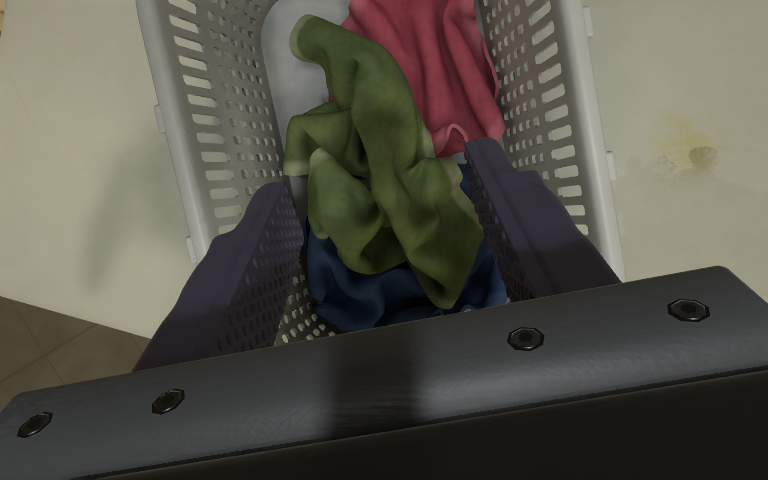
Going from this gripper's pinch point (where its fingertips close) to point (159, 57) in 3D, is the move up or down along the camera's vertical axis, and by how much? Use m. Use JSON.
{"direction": "up", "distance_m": 0.057}

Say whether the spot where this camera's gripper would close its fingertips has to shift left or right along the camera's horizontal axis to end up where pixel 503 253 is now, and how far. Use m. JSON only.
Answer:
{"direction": "right", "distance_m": 0.030}

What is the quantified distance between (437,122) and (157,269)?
195mm

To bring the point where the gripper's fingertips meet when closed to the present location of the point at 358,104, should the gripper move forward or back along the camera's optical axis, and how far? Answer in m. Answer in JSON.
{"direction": "forward", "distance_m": 0.063}

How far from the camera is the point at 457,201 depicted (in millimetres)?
281

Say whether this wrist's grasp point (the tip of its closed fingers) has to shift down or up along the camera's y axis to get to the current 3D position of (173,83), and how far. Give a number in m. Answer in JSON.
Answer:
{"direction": "up", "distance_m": 0.047}

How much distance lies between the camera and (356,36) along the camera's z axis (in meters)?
0.255

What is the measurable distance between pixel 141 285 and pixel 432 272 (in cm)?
18.8

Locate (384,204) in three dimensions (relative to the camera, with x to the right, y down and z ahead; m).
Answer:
(0.000, -0.017, 0.246)

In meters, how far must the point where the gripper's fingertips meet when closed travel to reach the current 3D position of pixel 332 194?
0.081

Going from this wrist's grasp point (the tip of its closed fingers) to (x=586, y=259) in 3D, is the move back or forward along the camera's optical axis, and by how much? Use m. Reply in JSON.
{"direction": "back", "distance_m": 0.086}

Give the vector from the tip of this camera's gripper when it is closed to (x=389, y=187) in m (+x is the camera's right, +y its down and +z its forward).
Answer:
(0.004, -0.008, 0.059)

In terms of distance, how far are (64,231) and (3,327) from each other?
3.524 ft

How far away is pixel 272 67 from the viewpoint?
0.991ft

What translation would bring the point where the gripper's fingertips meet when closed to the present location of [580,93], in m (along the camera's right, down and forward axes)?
(0.077, -0.039, 0.014)

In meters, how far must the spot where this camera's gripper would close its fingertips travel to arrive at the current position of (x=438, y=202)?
0.096

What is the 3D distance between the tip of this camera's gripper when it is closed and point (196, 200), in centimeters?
8.3

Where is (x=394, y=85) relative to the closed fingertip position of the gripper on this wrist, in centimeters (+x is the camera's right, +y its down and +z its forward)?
(0.6, -5.9, 7.0)

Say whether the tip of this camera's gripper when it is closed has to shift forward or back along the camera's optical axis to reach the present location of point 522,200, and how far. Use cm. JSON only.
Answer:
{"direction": "back", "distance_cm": 5.9}

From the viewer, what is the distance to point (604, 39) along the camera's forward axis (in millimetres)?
289
